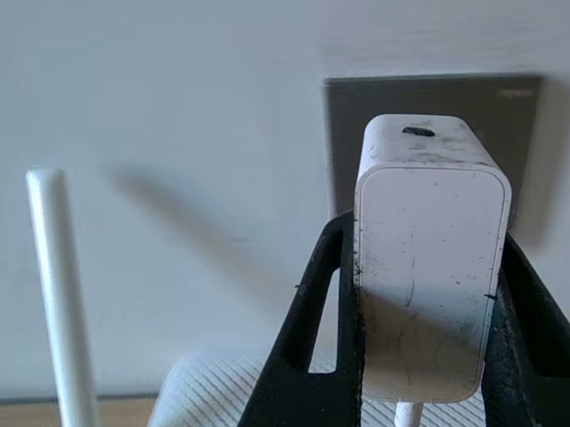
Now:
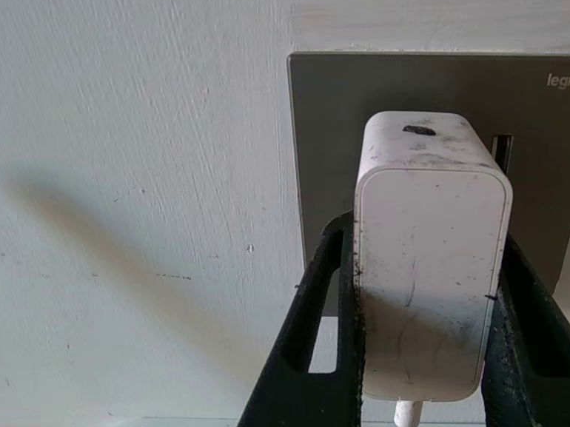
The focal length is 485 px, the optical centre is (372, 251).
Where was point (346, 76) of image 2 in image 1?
[365, 96]
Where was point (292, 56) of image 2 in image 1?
[327, 81]
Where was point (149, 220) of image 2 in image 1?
[221, 199]
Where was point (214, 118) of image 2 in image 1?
[270, 125]
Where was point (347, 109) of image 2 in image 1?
[366, 117]
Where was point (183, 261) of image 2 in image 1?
[245, 228]
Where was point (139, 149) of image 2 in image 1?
[215, 150]
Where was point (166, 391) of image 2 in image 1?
[229, 328]
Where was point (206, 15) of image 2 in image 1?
[266, 57]
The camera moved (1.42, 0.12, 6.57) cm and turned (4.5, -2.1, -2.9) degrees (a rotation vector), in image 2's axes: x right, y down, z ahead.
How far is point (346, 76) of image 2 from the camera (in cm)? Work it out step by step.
In image 1: (365, 96)
Lens distortion: small
Corrected for the turn = (365, 96) rotated by (-4.5, 2.1, 2.9) degrees = (389, 137)
Shift in y = 137 - 76 = 61 px
Pixels from centre = 137 - 251 = -114 px
Depth = (focal length * move down - pixels from centre * move ahead) / shift = (485 * 0.12 - (-114) * 6.57) / 61 = (58.2 - (-748.98)) / 61 = 807.18 / 61 = 13.2 cm
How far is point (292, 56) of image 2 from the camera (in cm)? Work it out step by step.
In image 1: (327, 81)
Lens distortion: small
Corrected for the turn = (327, 81) rotated by (-4.5, 2.1, 2.9) degrees = (353, 122)
Shift in y = 122 - 56 = 66 px
Pixels from centre = 122 - 251 = -129 px
Depth = (focal length * move down - pixels from centre * move ahead) / shift = (485 * 0.12 - (-129) * 6.57) / 66 = (58.2 - (-847.53)) / 66 = 905.73 / 66 = 13.7 cm
